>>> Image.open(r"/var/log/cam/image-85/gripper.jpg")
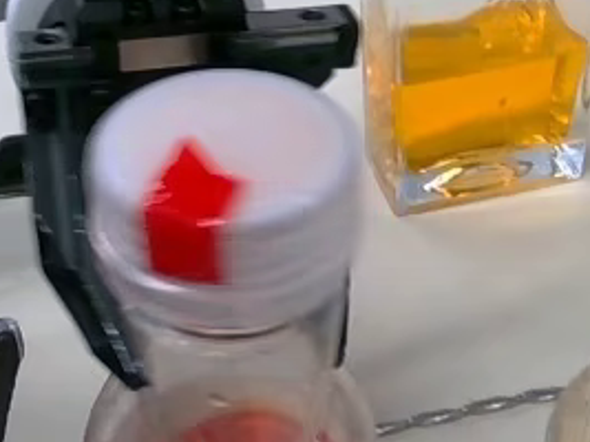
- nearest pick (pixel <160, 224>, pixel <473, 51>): pixel <160, 224>
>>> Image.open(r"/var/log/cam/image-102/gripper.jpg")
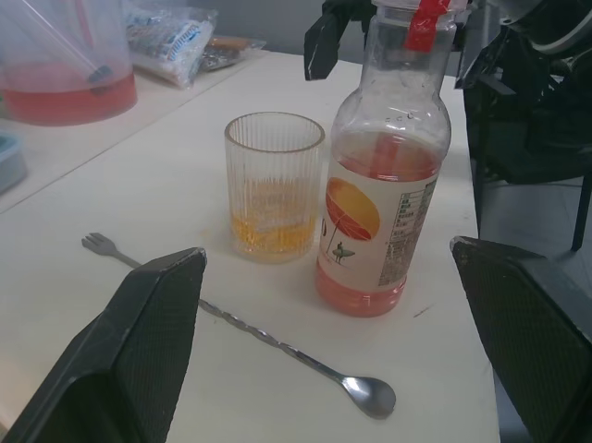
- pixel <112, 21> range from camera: 43.2 centimeters
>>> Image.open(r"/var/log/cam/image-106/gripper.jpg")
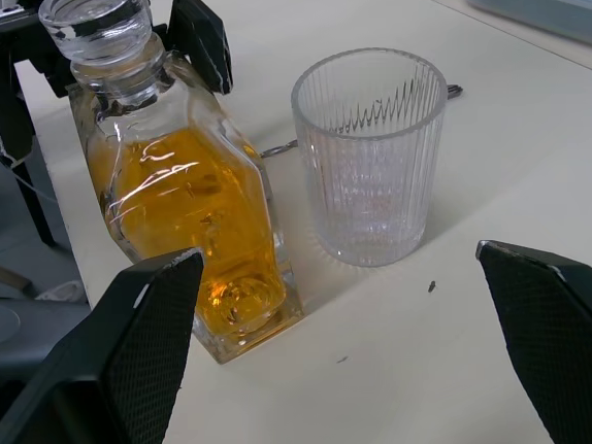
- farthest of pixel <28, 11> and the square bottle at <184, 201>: pixel <28, 11>
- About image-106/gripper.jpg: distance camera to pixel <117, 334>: 6.1 centimeters
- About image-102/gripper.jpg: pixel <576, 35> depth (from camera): 28.6 centimeters
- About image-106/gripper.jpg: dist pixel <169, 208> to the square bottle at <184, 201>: 0.6 centimeters
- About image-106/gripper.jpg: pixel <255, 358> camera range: 20.3 centimeters
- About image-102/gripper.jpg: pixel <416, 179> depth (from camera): 18.3 centimeters
